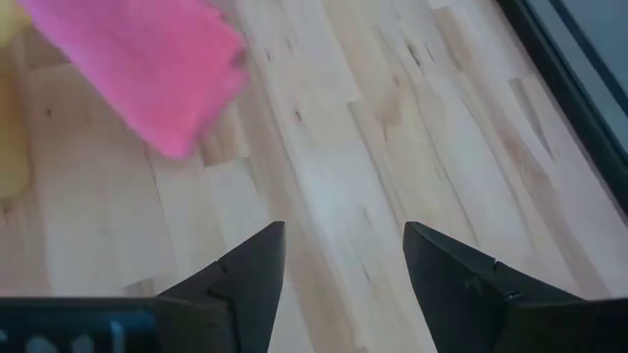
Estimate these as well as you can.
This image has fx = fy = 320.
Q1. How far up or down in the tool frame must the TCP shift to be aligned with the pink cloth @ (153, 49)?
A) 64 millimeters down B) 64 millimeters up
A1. B

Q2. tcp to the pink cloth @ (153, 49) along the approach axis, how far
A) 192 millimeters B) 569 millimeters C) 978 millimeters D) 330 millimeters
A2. A

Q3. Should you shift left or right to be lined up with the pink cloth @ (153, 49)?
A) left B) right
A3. A

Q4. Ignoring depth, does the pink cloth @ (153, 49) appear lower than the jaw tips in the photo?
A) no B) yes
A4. A

